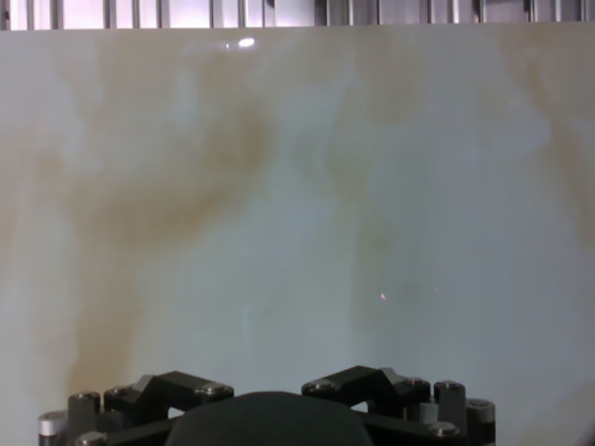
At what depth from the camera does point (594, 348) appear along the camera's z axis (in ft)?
1.416

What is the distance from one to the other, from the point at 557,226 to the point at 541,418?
0.145 meters

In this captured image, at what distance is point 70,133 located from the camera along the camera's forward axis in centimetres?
40.8

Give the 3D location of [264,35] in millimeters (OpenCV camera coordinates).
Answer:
(-24, -140, 415)

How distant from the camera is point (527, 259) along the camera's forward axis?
42.8 cm

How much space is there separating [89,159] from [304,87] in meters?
0.168

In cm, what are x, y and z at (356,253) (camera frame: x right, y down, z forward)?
(4.4, 2.3, 42.1)

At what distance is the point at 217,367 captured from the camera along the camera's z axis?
417mm

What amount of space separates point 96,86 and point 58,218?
4.00 inches

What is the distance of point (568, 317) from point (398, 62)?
230mm

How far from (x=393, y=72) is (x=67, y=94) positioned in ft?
0.794

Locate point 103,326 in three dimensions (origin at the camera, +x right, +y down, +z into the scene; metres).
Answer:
(-0.144, 0.077, 0.411)

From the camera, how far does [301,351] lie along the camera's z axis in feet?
1.377

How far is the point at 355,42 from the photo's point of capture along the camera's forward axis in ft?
1.374

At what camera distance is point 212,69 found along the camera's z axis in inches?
16.28

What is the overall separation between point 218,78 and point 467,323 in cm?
26.1

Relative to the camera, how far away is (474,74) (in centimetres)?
42.4

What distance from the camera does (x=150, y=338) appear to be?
1.357ft
